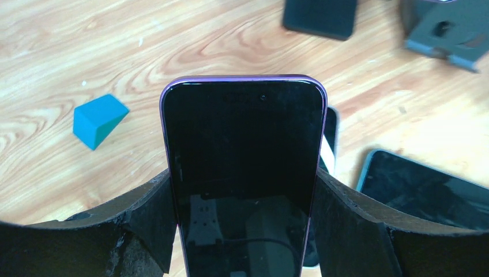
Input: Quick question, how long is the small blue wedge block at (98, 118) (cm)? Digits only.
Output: 4.7
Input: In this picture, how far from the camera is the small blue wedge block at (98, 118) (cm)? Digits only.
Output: 20.8
